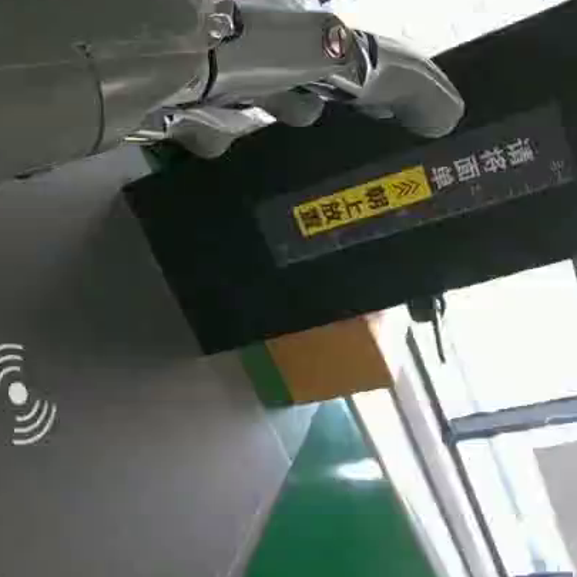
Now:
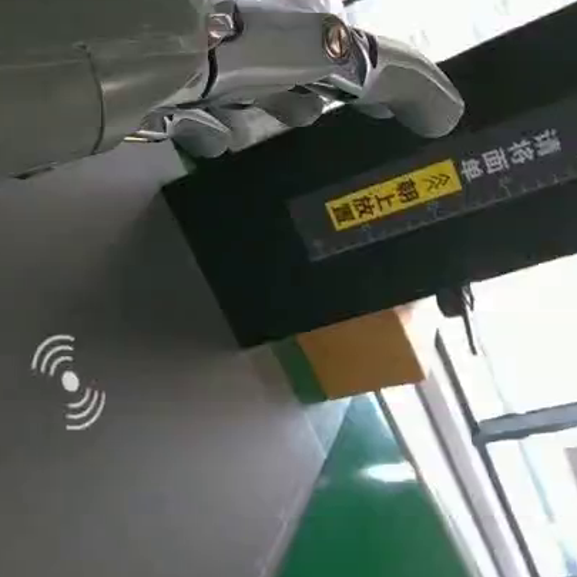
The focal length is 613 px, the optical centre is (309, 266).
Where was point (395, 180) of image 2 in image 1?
[364, 185]
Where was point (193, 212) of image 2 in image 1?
[155, 217]
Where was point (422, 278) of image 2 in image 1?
[394, 285]
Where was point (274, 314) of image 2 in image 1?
[239, 320]
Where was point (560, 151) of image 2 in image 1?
[533, 161]
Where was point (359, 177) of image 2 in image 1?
[328, 182]
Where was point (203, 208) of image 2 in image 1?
[166, 213]
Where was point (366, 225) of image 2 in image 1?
[334, 231]
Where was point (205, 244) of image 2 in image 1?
[169, 247]
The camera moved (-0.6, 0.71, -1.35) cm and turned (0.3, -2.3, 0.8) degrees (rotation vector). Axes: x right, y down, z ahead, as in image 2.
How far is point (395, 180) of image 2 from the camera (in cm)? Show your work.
In image 1: (364, 185)
Lens distortion: small
With the camera's turn undone = (364, 185) rotated by (-0.3, 2.3, -0.8) degrees = (388, 187)
Shift in x = 388 - 395 = -7 px, too small to triangulate
Depth ≈ 43.4 cm
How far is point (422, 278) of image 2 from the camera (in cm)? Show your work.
In image 1: (394, 285)
Lens distortion: small
With the camera's turn undone = (394, 285) rotated by (-0.3, 2.3, -0.8) degrees = (420, 287)
Shift in y = 287 - 278 = 9 px, too small to triangulate
Depth ≈ 45.8 cm
